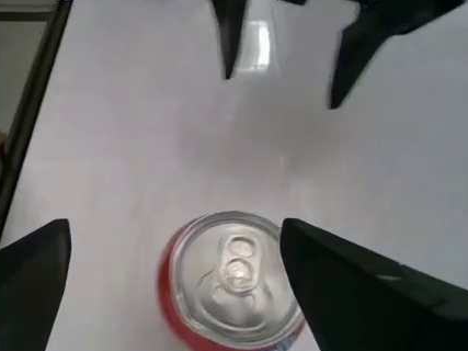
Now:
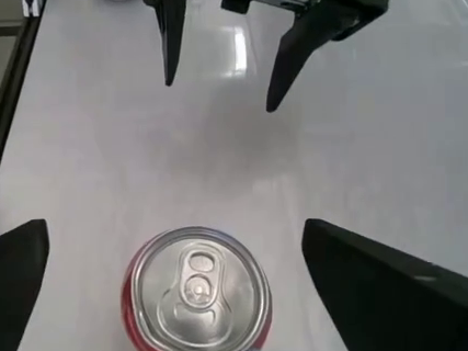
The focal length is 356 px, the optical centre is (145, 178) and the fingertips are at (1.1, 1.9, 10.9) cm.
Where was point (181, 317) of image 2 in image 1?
[220, 300]
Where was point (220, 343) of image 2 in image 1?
[259, 328]
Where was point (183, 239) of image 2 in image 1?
[223, 223]
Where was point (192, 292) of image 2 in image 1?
[232, 276]
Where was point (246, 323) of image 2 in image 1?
[285, 309]
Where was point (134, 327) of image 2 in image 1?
[171, 308]
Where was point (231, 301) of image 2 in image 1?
[271, 286]
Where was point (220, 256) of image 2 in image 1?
[261, 241]
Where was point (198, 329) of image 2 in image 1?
[238, 313]
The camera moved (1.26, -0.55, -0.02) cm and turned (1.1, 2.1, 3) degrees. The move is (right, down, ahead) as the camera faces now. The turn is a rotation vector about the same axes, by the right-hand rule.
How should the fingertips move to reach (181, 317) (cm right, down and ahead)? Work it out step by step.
Same point in image 1: (220, 300)
Lens distortion: small
Without the rotation = (220, 300) rotated by (-1.1, -2.1, -3) degrees = (213, 303)
Shift in x = 213 - 181 = 32 px
Pixels from centre = 213 - 145 = 68 px
Depth = (focal length * move right - pixels from centre * move ahead) / shift = (356 * 1.26 - 68 * (-0.02)) / 32 = (448.56 - (-1.36)) / 32 = 449.92 / 32 = 14.1 cm
Right of the camera = (x - centre x) * depth / focal length = (181 - 145) * 14.1 / 356 = 1.4 cm
Down from the camera = (y - centre y) * depth / focal length = (317 - 178) * 14.1 / 356 = 5.5 cm
From the fingertips = (right, down, depth) - fingertips = (1.4, 5.5, 14.1) - (1.1, 1.9, 10.9) = (0.3, 3.6, 3.2) cm
Between the fingers? no
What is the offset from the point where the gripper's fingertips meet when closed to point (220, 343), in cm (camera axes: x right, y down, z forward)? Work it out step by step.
Same point in image 1: (259, 328)
Lens distortion: small
Without the rotation = (259, 328) rotated by (-1.1, -2.1, -3) degrees = (253, 329)
Shift in x = 253 - 220 = 33 px
Pixels from centre = 253 - 145 = 108 px
Depth = (focal length * move right - pixels from centre * move ahead) / shift = (356 * 1.26 - 108 * (-0.02)) / 33 = (448.56 - (-2.16)) / 33 = 450.72 / 33 = 13.7 cm
Right of the camera = (x - centre x) * depth / focal length = (220 - 145) * 13.7 / 356 = 2.9 cm
Down from the camera = (y - centre y) * depth / focal length = (343 - 178) * 13.7 / 356 = 6.3 cm
From the fingertips = (right, down, depth) - fingertips = (2.9, 6.3, 13.7) - (1.1, 1.9, 10.9) = (1.8, 4.4, 2.8) cm
Between the fingers? no
